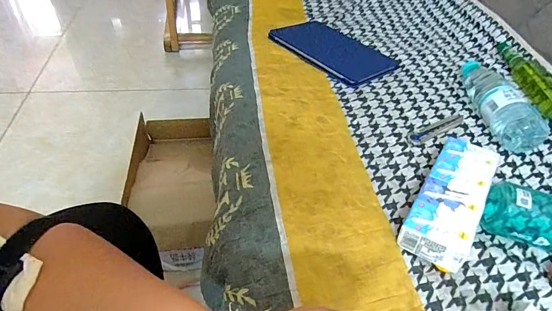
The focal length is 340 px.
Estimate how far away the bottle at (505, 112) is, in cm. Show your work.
Opposite edges: (462, 64), (537, 146)
Real size ≈ 19.6 cm
Size in the image = √((537 - 462)² + (146 - 64)²) = 111 px
Depth = focal length × real size / size in the image = 340 × 19.6 / 111 = 60.0 cm
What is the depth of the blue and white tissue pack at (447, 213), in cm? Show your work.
Opposite edges: (482, 147), (425, 260)
Real size ≈ 16.7 cm
Size in the image = √((482 - 425)² + (260 - 147)²) = 127 px
Depth = focal length × real size / size in the image = 340 × 16.7 / 127 = 44.7 cm
